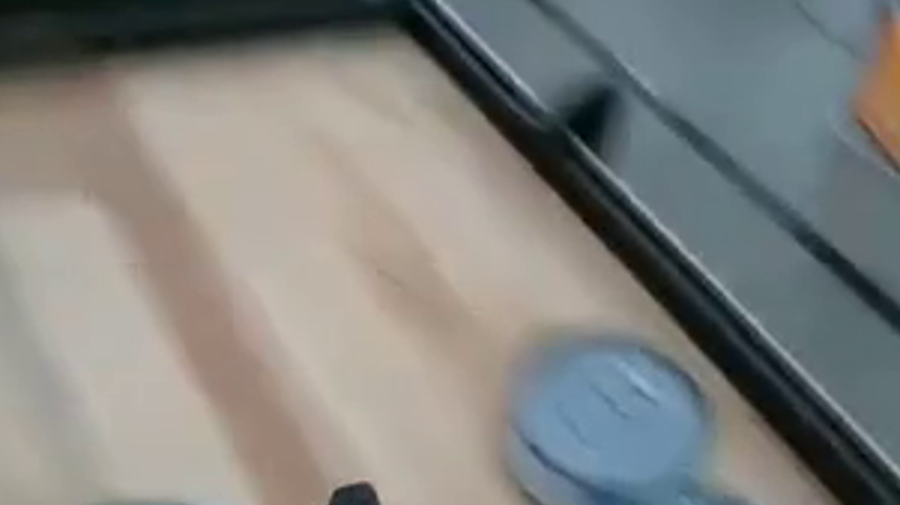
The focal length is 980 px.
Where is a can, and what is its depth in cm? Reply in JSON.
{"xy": [611, 419], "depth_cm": 40.0}
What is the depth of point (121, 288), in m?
0.428
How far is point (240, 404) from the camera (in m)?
0.400
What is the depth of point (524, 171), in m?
0.570
